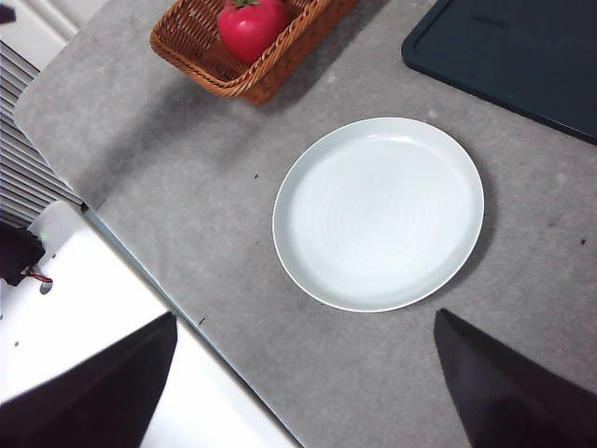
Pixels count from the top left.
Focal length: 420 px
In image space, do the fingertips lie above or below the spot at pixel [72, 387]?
Above.

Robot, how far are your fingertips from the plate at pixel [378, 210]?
26.9 cm.

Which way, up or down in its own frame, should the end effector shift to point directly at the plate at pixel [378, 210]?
Down.

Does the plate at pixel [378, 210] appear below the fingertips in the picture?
No.

